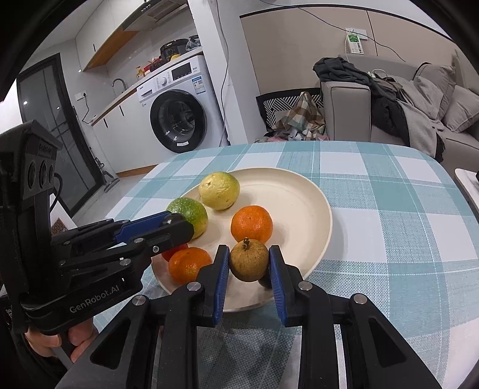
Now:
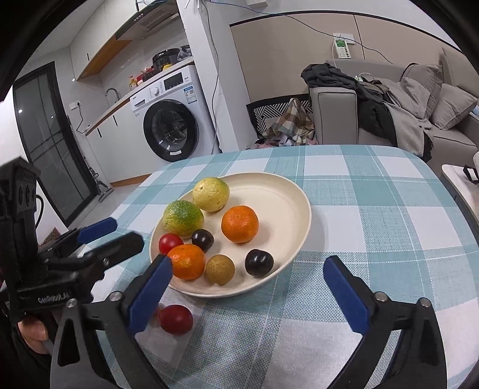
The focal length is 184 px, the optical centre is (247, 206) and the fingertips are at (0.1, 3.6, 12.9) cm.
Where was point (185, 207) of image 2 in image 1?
[190, 205]
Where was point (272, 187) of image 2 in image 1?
[286, 185]
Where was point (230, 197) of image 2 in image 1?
[241, 193]
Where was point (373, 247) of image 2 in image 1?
[394, 257]
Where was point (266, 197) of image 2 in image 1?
[280, 195]
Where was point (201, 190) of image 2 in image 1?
[209, 186]
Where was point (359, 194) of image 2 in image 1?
[379, 196]
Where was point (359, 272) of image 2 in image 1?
[379, 285]
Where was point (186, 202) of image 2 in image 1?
[192, 199]
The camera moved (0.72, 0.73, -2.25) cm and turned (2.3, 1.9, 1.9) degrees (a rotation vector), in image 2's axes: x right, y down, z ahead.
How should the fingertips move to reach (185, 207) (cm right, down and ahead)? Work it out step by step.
In image 1: (190, 205)
Lens distortion: small
With the camera's turn undone = (190, 205) rotated by (-2.3, -1.9, -1.9) degrees = (183, 214)
Shift in y = 214 − 207 = 7 px, too small to triangulate
Estimated depth ≈ 21.0 cm
Right of the camera ≈ -7.5 cm
Down from the camera ≈ 0.1 cm
Offset = (right, down, depth) − fingertips = (-7.5, 0.1, 21.0) − (0.1, 3.6, 12.9) = (-7.6, -3.5, 8.1) cm
If I closed now, would that point be between the fingertips? no
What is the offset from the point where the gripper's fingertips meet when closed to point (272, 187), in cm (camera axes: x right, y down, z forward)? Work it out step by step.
In image 1: (286, 185)
Lens distortion: small
With the camera's turn undone = (286, 185) rotated by (-2.3, -1.9, -1.9) degrees = (279, 191)
Shift in x = 279 − 272 = 7 px, too small to triangulate
Estimated depth ≈ 25.4 cm
Right of the camera = (x − centre x) × depth ÷ focal length = (272 − 247) × 25.4 ÷ 184 = 3.5 cm
Down from the camera = (y − centre y) × depth ÷ focal length = (187 − 206) × 25.4 ÷ 184 = -2.6 cm
Offset = (right, down, depth) − fingertips = (3.5, -2.6, 25.4) − (0.1, 3.6, 12.9) = (3.4, -6.2, 12.5) cm
If I closed now, would that point be between the fingertips? no
